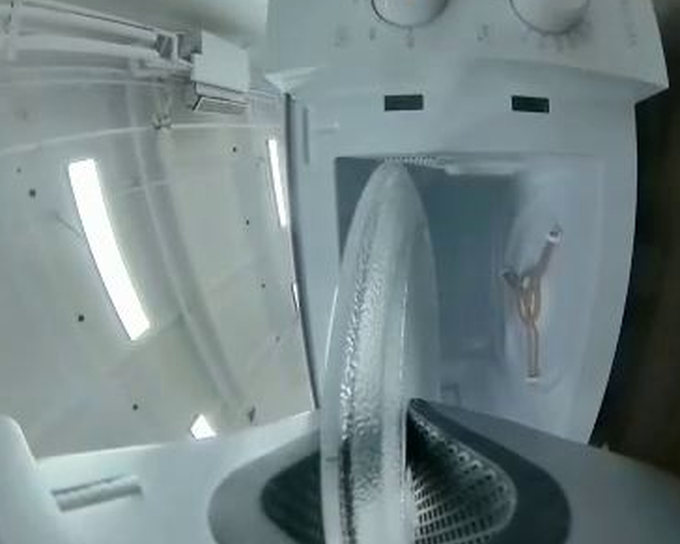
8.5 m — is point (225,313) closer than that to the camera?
yes
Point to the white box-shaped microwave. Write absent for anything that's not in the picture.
(456,43)
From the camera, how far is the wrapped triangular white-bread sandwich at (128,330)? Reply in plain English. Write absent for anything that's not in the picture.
absent
